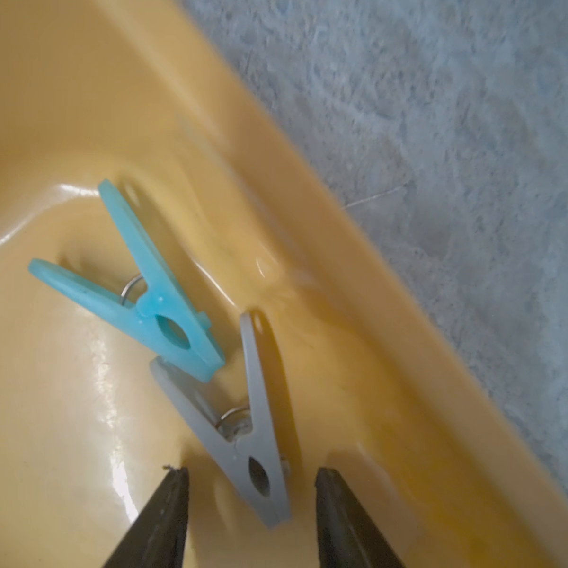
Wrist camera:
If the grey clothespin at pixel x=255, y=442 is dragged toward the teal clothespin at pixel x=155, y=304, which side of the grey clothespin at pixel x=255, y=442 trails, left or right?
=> right
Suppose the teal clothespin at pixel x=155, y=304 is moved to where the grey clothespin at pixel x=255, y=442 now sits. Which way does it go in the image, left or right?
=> right
